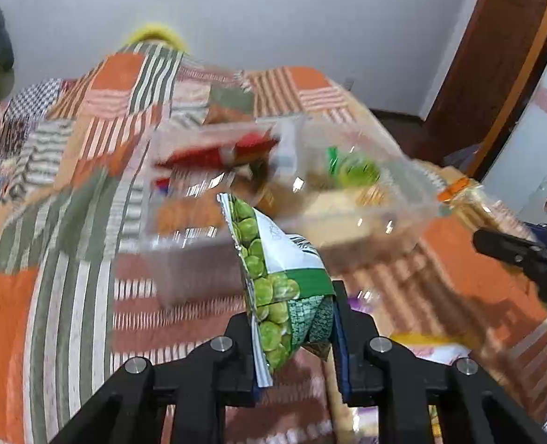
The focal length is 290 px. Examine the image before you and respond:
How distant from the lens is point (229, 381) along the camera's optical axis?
2.72 inches

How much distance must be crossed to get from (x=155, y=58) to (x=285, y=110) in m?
0.411

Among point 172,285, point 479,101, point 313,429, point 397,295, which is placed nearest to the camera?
point 313,429

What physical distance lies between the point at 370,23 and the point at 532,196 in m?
1.459

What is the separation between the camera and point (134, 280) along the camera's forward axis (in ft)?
0.771

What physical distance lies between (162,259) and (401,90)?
2312 mm

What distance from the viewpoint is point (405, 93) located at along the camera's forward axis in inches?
77.32

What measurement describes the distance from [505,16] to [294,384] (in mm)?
2406

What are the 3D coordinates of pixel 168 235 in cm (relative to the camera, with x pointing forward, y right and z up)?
(16.9, -6.5, -0.8)

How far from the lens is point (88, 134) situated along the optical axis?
467mm

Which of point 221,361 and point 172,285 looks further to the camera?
point 172,285

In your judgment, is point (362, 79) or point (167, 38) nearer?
point (167, 38)

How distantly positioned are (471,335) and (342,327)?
0.197 m

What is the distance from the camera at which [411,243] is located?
0.268m

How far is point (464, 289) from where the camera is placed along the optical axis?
0.240 metres

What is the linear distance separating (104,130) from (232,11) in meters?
1.180

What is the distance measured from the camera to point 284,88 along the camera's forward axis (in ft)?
2.242

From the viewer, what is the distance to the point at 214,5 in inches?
45.50

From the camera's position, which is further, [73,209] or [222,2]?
[222,2]

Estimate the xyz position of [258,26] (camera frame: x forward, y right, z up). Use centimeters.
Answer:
(132.1, -11.1, 108.0)

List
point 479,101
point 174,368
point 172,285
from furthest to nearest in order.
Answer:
1. point 479,101
2. point 172,285
3. point 174,368

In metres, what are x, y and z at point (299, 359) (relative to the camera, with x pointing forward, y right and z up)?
(0.187, 0.016, -0.098)

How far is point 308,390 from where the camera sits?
0.169m
